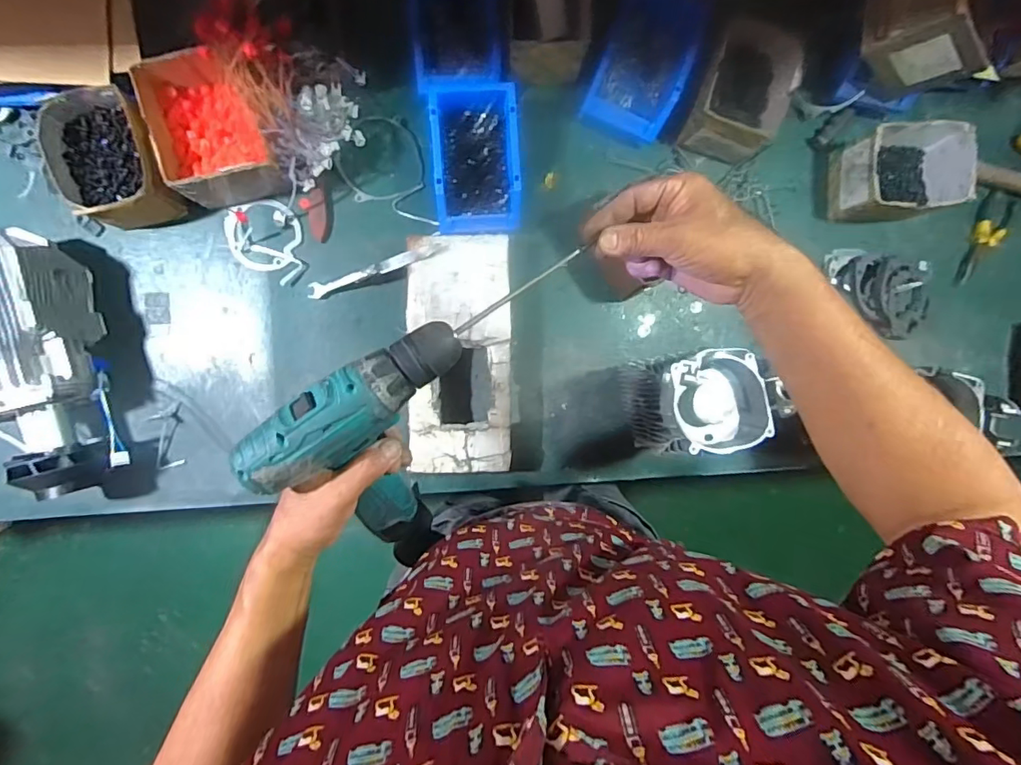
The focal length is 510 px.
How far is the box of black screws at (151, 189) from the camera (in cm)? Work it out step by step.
Endpoints: (66, 91), (140, 229)
Physical span ≈ 20.4 cm
Span in pixels = √((140 - 66)² + (229 - 91)²) = 157 px
Distance from the camera = focal length · physical span / span in pixels = 510 · 20.4 / 157 = 66.3 cm
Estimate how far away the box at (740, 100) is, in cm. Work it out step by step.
Endpoints: (774, 25), (716, 160)
Physical span ≈ 21.0 cm
Span in pixels = √((774 - 716)² + (160 - 25)²) = 147 px
Distance from the camera = focal length · physical span / span in pixels = 510 · 21.0 / 147 = 72.9 cm
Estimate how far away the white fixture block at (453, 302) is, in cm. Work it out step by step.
Endpoints: (459, 235), (459, 474)
Physical span ≈ 34.4 cm
Span in pixels = 474 - 235 = 239 px
Distance from the camera = focal length · physical span / span in pixels = 510 · 34.4 / 239 = 73.4 cm
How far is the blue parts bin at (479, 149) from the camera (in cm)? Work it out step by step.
Endpoints: (471, 84), (480, 233)
Physical span ≈ 20.9 cm
Span in pixels = √((480 - 471)² + (233 - 84)²) = 149 px
Distance from the camera = focal length · physical span / span in pixels = 510 · 20.9 / 149 = 71.5 cm
